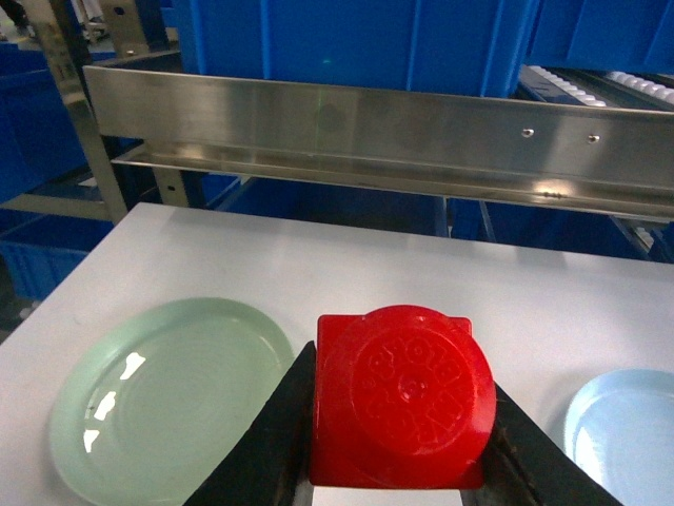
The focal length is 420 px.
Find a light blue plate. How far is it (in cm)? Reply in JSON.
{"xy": [623, 433], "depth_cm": 32.7}
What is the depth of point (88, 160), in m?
0.626
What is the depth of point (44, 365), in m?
0.366
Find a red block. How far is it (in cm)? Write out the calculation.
Location: (398, 396)
Edges: (315, 393), (495, 401)
Span in pixels = √((495 − 315)² + (401 − 393)²) = 180 px
Real span ≈ 3.1 cm
Depth = focal length × real span ÷ span in pixels = 420 × 3.1 ÷ 180 = 7.2 cm
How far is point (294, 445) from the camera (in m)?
0.067
